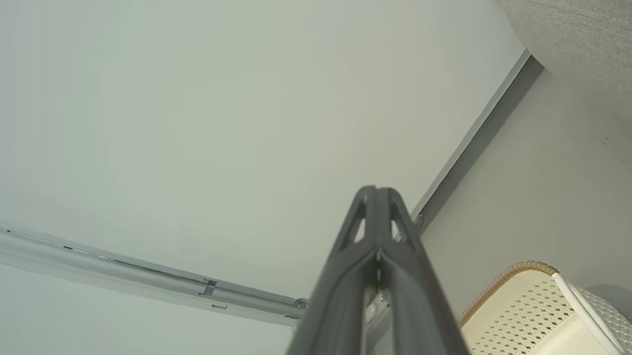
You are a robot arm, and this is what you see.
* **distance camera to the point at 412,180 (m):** 0.86
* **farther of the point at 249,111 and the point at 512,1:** point at 249,111
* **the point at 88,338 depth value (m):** 0.79
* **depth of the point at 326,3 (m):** 0.66
